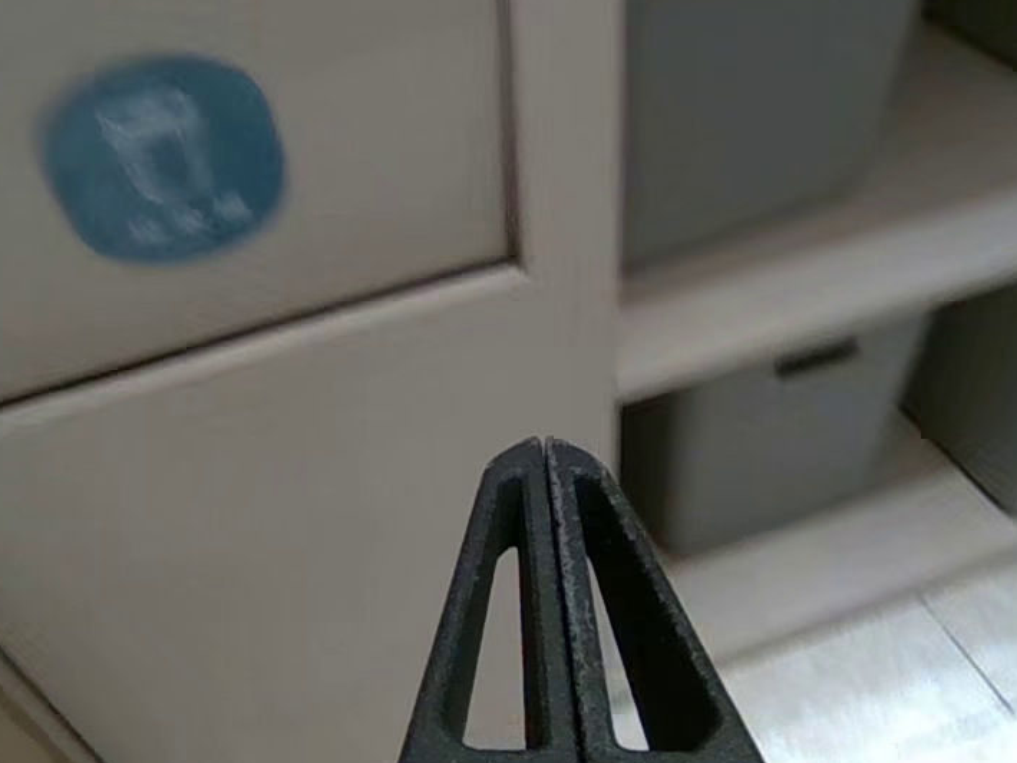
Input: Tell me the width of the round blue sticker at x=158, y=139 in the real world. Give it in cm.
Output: It's about 9.8 centimeters across.
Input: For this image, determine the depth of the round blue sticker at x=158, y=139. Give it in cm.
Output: Roughly 39.5 centimeters from the viewpoint.
